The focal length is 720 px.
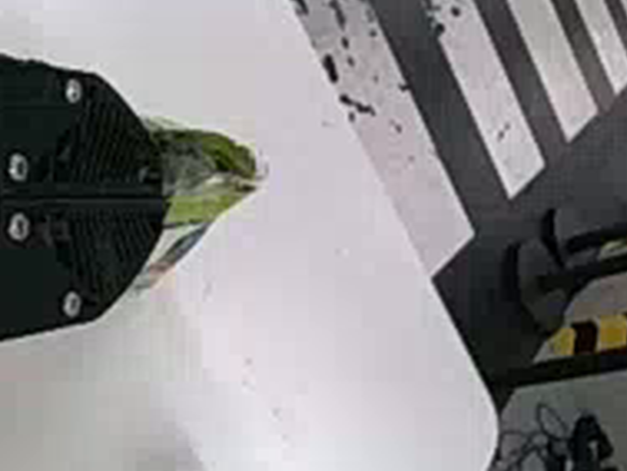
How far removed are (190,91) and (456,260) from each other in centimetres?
169.5

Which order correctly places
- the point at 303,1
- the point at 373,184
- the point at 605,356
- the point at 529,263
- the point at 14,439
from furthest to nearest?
the point at 529,263 → the point at 303,1 → the point at 605,356 → the point at 373,184 → the point at 14,439

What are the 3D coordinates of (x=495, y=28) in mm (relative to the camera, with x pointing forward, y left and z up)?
(2734, -719, 817)

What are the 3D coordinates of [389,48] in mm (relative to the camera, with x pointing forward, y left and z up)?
(2123, -232, 564)

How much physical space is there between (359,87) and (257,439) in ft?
5.253

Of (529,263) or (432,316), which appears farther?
(529,263)

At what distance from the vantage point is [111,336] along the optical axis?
396 millimetres

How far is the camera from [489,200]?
7.659 feet

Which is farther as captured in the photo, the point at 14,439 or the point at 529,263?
the point at 529,263

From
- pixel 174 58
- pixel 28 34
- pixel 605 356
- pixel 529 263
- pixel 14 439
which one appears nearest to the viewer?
pixel 14 439

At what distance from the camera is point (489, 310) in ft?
7.082

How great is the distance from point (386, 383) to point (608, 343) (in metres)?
1.929

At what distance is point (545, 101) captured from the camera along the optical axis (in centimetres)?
292.4

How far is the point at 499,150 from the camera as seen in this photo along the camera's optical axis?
8.110ft

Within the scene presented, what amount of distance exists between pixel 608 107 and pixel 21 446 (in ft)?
11.968

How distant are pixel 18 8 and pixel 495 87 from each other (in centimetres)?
237.5

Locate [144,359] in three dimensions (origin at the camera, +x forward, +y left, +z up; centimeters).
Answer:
(40.7, 9.0, -6.7)

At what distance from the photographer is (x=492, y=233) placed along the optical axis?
2.289 metres

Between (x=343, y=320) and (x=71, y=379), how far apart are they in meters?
0.211

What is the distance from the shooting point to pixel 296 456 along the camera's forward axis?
466mm

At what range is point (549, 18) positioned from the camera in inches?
126.73

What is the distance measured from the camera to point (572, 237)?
104.15 inches

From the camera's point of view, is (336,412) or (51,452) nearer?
(51,452)
